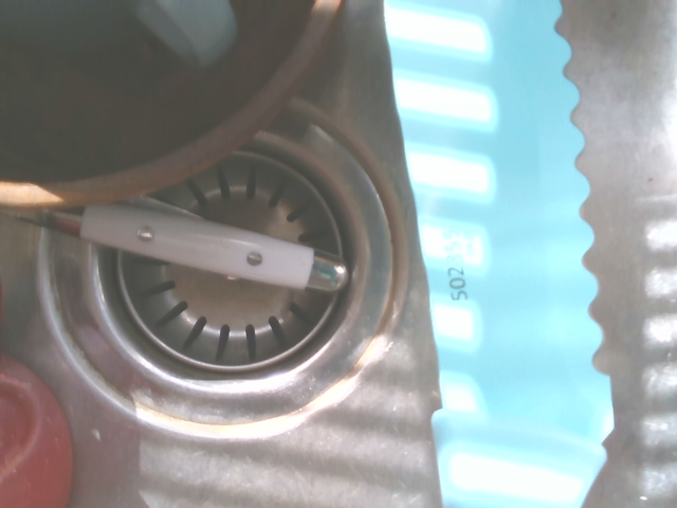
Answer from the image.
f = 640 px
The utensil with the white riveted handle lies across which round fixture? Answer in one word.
Drain
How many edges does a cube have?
Twelve edges
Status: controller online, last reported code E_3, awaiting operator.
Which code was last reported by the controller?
The last reported code was E_3.
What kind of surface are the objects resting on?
A metal sink
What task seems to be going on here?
Probably washing up dishes
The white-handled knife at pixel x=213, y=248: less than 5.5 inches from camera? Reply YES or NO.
NO
